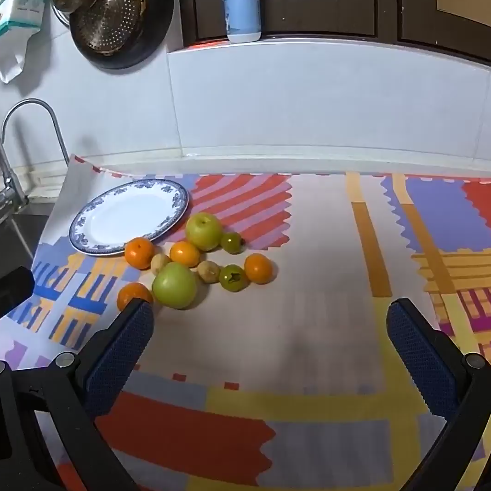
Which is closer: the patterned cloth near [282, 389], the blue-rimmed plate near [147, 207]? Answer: the patterned cloth
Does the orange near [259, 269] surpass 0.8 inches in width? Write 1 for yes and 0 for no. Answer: 1
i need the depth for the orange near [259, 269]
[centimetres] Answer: 30.9 centimetres
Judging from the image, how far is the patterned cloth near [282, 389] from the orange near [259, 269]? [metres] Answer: 0.135 metres
